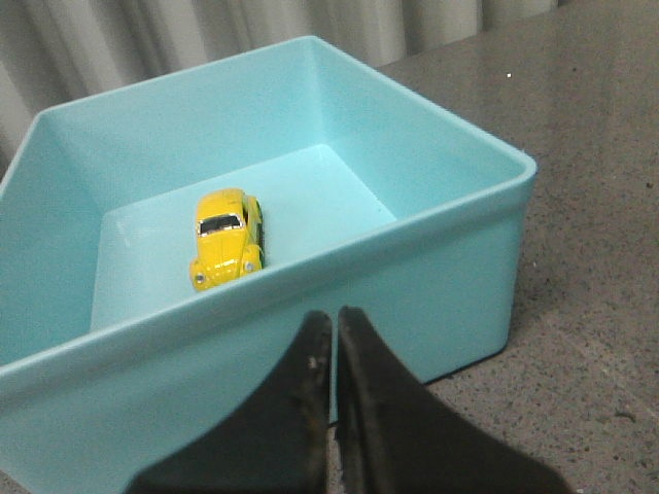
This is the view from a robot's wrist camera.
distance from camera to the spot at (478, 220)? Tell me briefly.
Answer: Estimated at 8 inches.
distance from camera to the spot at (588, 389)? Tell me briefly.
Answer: Estimated at 9 inches.
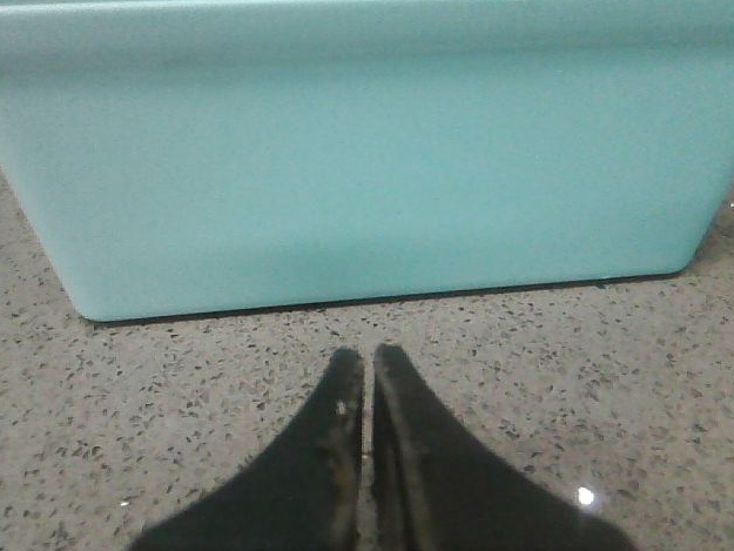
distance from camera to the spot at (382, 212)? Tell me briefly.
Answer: Estimated at 7 inches.
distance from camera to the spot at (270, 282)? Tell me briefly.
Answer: Estimated at 7 inches.
